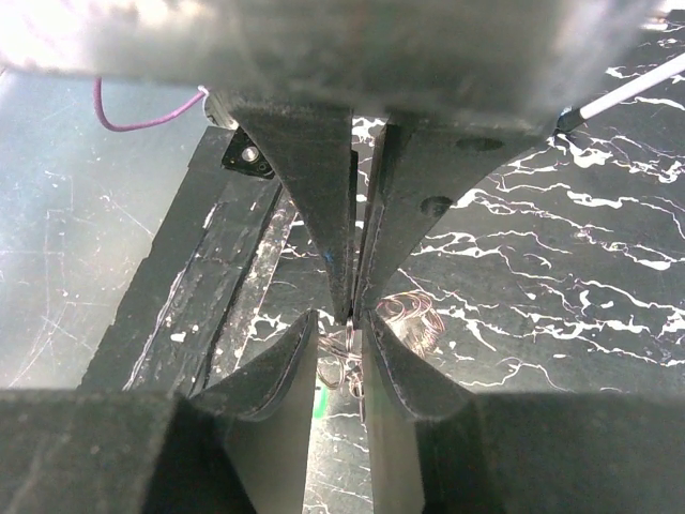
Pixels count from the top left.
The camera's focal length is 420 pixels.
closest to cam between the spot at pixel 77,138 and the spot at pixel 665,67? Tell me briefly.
Looks like the spot at pixel 665,67.
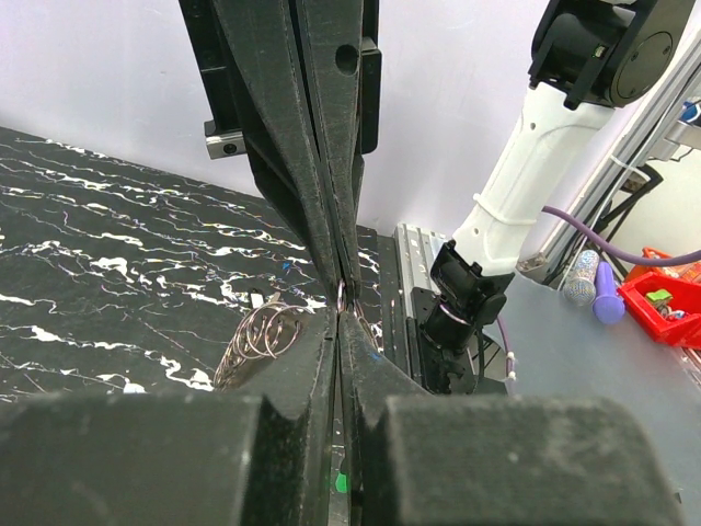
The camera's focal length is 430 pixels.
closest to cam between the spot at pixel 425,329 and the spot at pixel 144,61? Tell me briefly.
Looks like the spot at pixel 425,329.
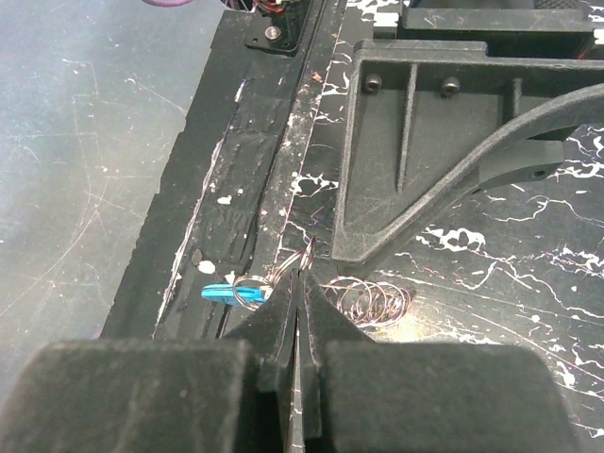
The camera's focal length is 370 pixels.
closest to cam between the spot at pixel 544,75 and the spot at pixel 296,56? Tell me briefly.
Looks like the spot at pixel 544,75.
